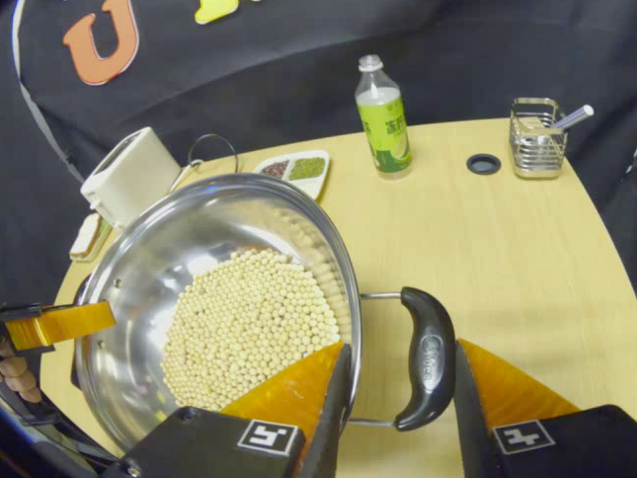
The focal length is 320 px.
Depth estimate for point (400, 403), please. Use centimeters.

26.7

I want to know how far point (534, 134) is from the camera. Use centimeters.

33.4

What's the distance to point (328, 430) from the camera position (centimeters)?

8.3

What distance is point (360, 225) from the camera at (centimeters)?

45.2

